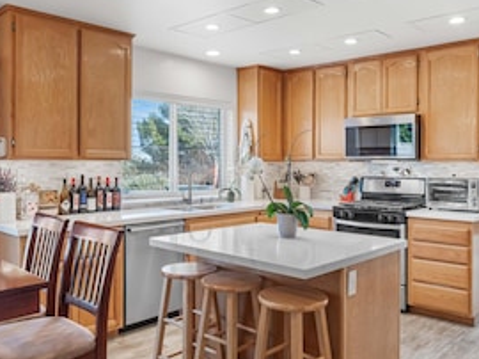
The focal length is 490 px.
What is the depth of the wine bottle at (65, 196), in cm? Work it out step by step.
Edge pixels: (65, 177), (65, 214)
Physical span ≈ 29.8 cm
Apparent span = 214 - 177 = 37 px
Distance from the camera = focal length * physical span / apparent span = 490 * 29.8 / 37 = 394.6 cm
